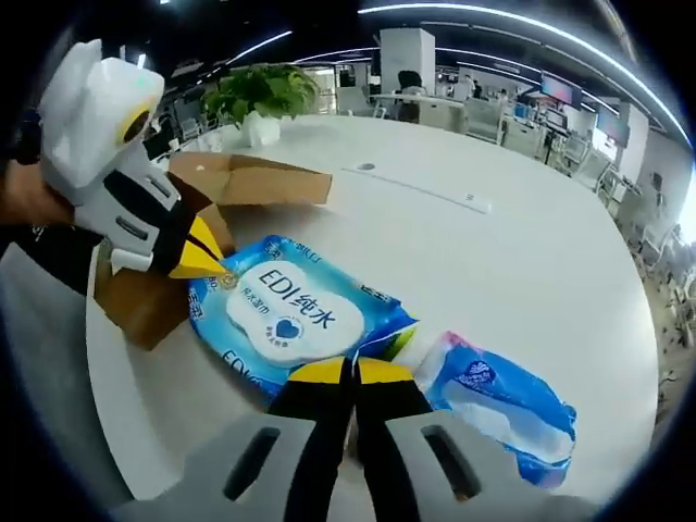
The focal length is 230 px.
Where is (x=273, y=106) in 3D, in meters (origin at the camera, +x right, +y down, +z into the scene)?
(-0.223, -0.450, 0.547)

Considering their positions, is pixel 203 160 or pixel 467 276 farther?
pixel 203 160

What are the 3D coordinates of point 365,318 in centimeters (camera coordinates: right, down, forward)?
(1.1, 3.9, 14.3)

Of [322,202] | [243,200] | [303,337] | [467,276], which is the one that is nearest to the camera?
[303,337]

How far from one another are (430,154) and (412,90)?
13.631ft

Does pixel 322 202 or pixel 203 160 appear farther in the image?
pixel 203 160

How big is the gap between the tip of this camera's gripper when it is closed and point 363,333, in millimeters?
11

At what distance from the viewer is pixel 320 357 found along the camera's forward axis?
0.407 feet

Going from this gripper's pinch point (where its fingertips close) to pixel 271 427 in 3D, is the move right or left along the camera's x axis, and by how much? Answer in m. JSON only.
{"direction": "left", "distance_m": 0.035}

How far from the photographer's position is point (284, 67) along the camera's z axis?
1.665ft

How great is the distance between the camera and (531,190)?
38.3 centimetres

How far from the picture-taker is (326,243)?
26.9 centimetres

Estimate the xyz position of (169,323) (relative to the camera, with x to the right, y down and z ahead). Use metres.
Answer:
(-0.183, 0.068, 0.174)

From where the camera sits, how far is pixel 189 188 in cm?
23.6

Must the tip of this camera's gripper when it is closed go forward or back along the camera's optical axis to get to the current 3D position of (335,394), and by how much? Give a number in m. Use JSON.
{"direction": "back", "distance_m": 0.052}

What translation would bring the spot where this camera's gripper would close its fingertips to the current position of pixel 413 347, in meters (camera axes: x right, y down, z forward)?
(0.041, 0.017, 0.042)

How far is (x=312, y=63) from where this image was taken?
4439 millimetres

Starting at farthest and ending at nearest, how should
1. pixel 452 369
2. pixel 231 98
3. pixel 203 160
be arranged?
pixel 231 98, pixel 203 160, pixel 452 369

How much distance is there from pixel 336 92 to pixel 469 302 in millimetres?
3174

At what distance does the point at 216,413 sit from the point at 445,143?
0.794 m

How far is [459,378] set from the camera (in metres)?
0.099

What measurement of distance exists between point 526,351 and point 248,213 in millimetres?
400

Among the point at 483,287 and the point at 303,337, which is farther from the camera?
the point at 483,287

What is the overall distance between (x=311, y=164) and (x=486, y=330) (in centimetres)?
45.1

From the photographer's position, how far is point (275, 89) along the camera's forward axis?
0.496m

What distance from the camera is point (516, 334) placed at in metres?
0.163

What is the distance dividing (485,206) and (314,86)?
27.18 inches
